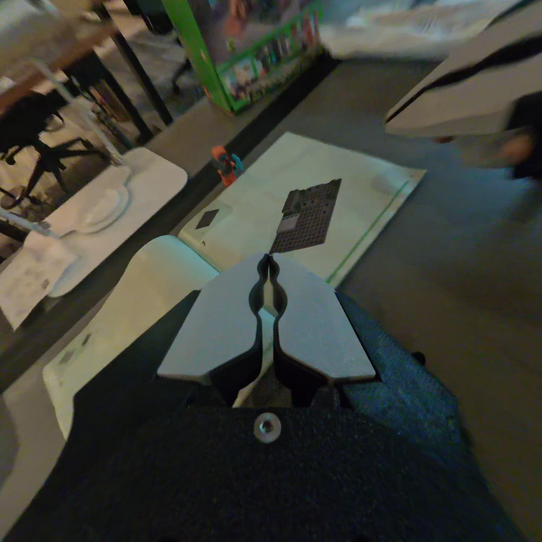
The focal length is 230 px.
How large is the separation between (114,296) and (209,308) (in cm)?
20.3

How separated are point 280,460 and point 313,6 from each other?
0.501 meters

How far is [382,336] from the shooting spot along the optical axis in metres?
0.076

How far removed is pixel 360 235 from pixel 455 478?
0.597 ft

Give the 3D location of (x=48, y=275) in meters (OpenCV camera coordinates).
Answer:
(-0.269, 0.005, 0.275)

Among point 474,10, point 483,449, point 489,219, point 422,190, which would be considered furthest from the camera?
point 474,10

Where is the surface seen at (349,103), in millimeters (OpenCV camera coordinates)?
(103, -221, 300)

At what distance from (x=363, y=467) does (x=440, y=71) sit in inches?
7.15

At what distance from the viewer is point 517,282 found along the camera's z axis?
0.534 ft

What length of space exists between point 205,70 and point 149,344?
0.406 meters

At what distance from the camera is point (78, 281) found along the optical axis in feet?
0.870

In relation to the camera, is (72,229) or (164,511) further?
(72,229)

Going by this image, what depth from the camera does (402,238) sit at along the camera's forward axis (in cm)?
19.9

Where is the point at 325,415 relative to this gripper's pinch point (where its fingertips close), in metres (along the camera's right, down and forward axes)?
(0.014, 0.042, -0.092)

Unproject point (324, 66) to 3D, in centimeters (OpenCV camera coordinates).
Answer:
(8.3, -32.0, 35.6)

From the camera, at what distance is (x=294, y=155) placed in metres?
0.277

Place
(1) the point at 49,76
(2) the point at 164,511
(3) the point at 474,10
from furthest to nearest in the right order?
(3) the point at 474,10 → (1) the point at 49,76 → (2) the point at 164,511

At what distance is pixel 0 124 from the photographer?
3.351ft

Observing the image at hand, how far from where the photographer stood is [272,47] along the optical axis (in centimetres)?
32.4

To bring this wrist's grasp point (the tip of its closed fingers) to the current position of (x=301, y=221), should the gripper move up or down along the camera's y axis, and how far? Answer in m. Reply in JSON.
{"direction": "up", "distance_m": 0.041}

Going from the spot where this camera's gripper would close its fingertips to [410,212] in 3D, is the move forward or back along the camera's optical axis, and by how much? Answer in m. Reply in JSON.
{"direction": "forward", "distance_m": 0.064}

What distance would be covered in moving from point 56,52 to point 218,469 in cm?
164.8

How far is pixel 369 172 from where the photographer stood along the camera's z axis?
23.7 cm

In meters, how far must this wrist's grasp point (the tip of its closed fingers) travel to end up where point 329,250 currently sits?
0.084

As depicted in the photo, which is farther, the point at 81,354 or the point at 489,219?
the point at 81,354

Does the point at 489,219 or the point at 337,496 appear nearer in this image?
the point at 337,496

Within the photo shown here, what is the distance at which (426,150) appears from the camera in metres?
0.235
